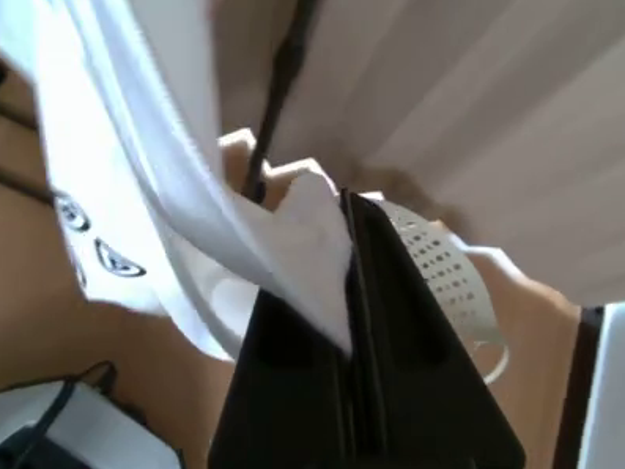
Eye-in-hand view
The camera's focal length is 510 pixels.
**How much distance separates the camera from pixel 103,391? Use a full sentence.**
Pixel 103,391 lies at roughly 0.98 m from the camera.

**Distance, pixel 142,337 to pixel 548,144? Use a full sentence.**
Pixel 548,144 lies at a distance from pixel 142,337 of about 0.99 m.

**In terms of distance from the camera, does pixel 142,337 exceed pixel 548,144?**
Yes

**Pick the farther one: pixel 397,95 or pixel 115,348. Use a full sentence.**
When pixel 397,95 and pixel 115,348 are compared by camera distance, the farther is pixel 115,348.

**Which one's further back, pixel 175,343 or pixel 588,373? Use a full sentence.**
Depth comparison of pixel 175,343 and pixel 588,373: the farther is pixel 588,373.

